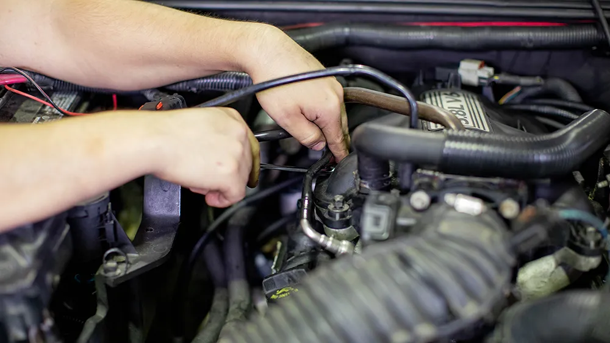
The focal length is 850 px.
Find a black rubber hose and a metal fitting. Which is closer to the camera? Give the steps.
Black rubber hose: at (449, 38), depth: about 126.9 cm
Metal fitting: at (326, 240), depth: about 97.9 cm
Compare the depths: 97.9 < 126.9
Closer: metal fitting
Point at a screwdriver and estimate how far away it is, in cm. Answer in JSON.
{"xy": [287, 168], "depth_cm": 119.0}
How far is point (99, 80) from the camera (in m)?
1.20
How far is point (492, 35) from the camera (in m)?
1.26
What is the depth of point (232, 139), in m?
0.97
